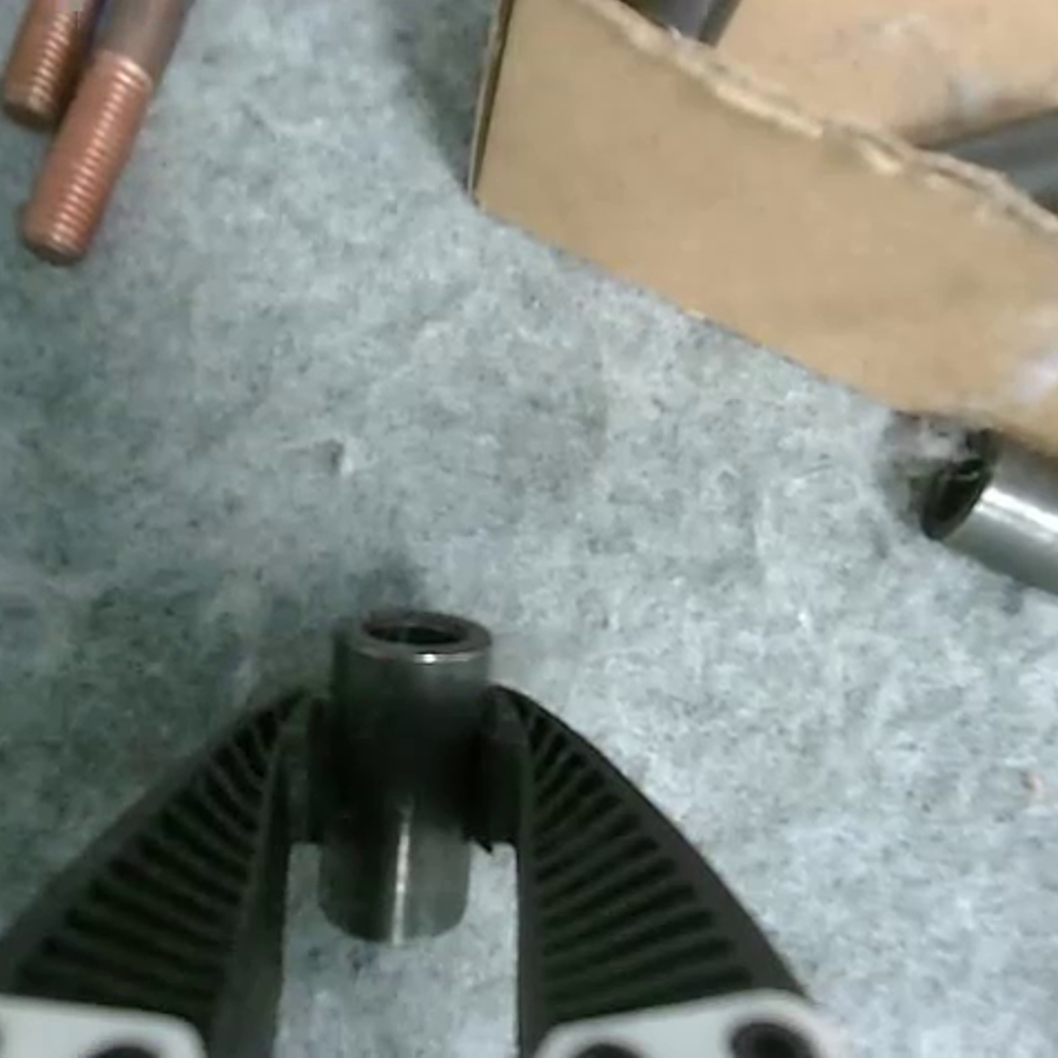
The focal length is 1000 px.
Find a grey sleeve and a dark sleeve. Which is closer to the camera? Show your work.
Grey sleeve: at (1030, 513), depth ≈ 14.2 cm
Dark sleeve: at (407, 781), depth ≈ 11.1 cm
Compare the depths: 11.1 < 14.2
Answer: dark sleeve
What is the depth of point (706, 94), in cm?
11.7
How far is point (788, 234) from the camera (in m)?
0.133
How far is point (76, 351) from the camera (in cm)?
14.2
